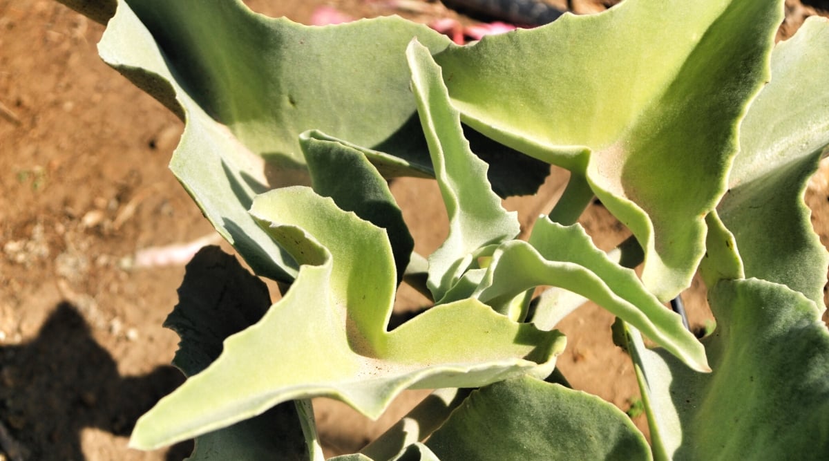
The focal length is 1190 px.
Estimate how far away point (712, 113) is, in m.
0.46
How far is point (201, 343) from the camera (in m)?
0.51
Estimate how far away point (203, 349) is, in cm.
51.1
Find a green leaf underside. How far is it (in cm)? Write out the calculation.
Location: (343, 332)
Endpoints: (137, 422), (562, 336)
Size in pixels = sqrt((562 - 137)**2 + (422 - 336)**2) = 434 px
Physical size ~ 15.7 cm
Depth = focal length * physical size / size in pixels = 1190 * 15.7 / 434 = 43.0 cm
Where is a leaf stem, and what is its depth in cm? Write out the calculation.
Location: (572, 200)
Endpoints: (559, 223), (585, 178)
Size in pixels = sqrt((585 - 559)**2 + (223 - 178)**2) = 52 px
Physical size ~ 2.2 cm
Depth = focal length * physical size / size in pixels = 1190 * 2.2 / 52 = 50.3 cm
